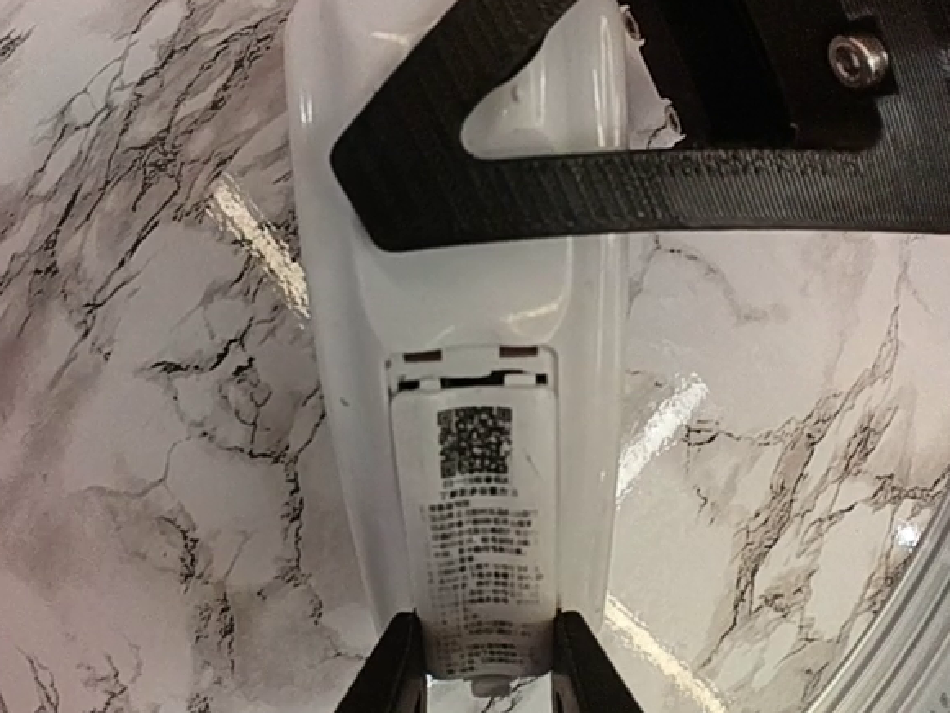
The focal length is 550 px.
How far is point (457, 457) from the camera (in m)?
0.08
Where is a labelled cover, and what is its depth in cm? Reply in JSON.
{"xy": [476, 551], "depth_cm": 8.2}
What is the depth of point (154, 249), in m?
0.13
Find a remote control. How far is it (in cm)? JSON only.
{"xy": [489, 357], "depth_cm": 7.5}
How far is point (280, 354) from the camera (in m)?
0.14
